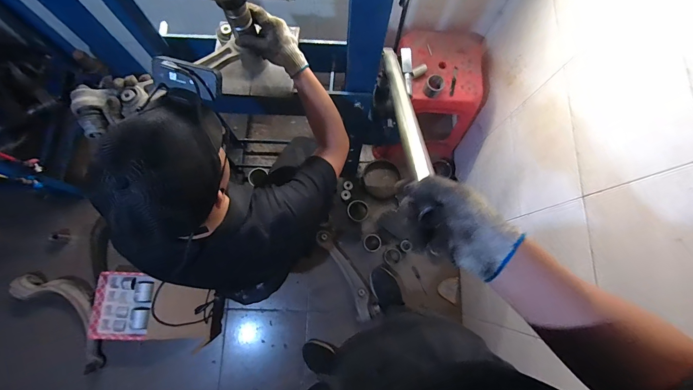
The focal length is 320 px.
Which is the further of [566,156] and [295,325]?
[295,325]

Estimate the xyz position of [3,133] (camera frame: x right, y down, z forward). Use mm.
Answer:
(-1231, -220, 1155)

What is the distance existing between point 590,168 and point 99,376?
1.646 m

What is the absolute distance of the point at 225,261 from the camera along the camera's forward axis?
84.5 cm

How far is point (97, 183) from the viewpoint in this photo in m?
0.425

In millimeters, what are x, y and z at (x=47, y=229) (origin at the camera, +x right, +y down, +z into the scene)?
(-1181, 135, 1271)

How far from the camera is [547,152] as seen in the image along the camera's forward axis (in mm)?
802

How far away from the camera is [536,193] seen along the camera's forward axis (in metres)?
0.845

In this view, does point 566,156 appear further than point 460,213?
Yes

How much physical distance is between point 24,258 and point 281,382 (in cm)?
107.7

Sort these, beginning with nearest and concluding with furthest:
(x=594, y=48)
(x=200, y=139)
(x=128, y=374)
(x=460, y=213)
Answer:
1. (x=460, y=213)
2. (x=200, y=139)
3. (x=594, y=48)
4. (x=128, y=374)

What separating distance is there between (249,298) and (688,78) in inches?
40.55

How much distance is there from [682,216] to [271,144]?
1.236 meters

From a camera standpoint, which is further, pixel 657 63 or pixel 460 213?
pixel 657 63

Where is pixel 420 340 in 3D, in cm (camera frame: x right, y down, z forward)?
(10.9, 21.7, 48.0)

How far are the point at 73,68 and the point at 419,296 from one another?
1.629 meters

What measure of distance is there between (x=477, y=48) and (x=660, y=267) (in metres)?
0.821

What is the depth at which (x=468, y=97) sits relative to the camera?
103.2 cm

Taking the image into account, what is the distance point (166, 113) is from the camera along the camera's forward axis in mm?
461

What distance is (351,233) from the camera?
130.6 centimetres

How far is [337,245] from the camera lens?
130.7 centimetres

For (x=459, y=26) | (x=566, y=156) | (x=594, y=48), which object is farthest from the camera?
(x=459, y=26)

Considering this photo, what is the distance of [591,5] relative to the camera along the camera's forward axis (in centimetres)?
67.5
